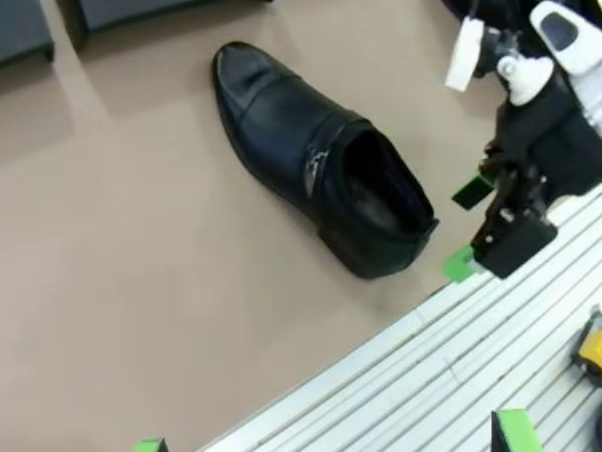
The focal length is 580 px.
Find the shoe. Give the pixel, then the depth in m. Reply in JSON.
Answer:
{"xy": [322, 161], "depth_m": 0.490}

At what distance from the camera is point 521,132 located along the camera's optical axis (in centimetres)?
37.6

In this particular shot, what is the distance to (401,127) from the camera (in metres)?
0.633

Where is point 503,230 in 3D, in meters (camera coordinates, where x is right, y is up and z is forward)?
(0.146, -0.001, 0.404)

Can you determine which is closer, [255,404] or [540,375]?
[255,404]

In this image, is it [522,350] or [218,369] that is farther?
[522,350]

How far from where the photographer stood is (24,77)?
496 mm

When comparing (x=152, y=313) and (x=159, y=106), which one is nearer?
(x=152, y=313)

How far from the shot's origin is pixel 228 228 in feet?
1.720

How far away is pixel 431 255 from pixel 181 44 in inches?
13.22

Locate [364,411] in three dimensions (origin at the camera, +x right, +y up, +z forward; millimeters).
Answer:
(74, -217, 659)

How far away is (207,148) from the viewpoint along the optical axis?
0.542 metres

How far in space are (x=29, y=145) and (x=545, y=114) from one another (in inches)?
16.52

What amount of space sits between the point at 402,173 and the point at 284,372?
0.204 meters

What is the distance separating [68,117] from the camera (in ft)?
1.643

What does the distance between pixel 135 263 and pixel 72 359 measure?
0.097m

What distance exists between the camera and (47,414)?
16.43 inches

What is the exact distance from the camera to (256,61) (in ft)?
1.813
